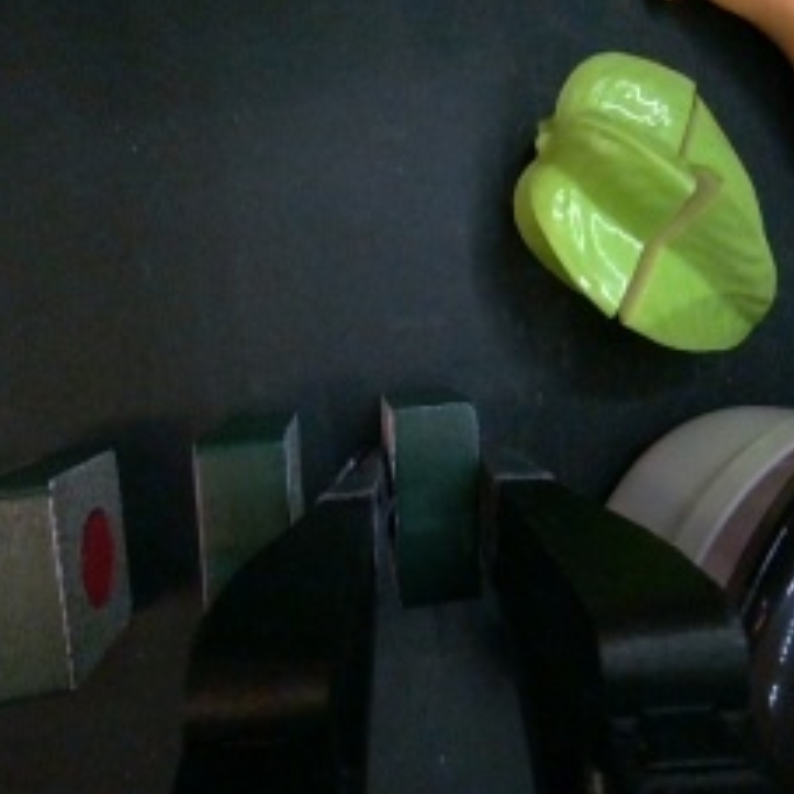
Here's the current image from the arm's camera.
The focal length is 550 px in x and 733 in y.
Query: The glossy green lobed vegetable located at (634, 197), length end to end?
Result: approx. 6.8 cm
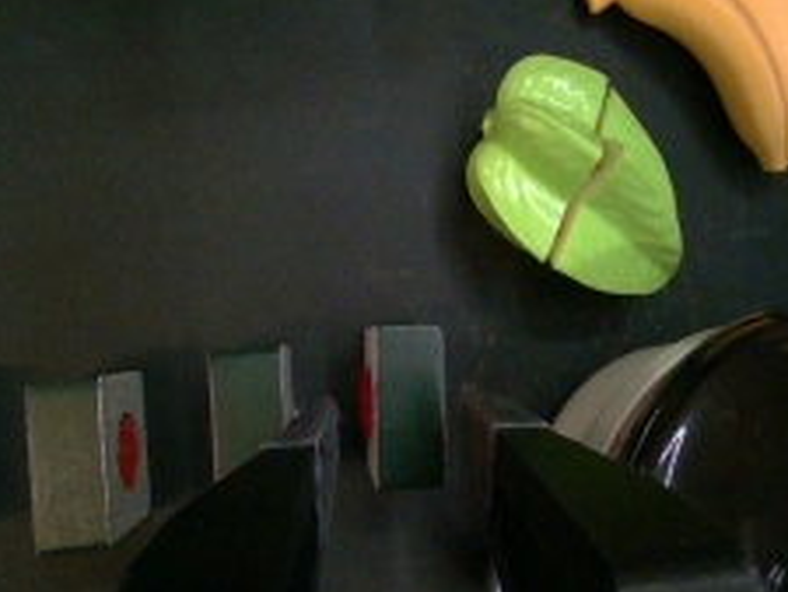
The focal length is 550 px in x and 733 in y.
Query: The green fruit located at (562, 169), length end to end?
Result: approx. 6.8 cm
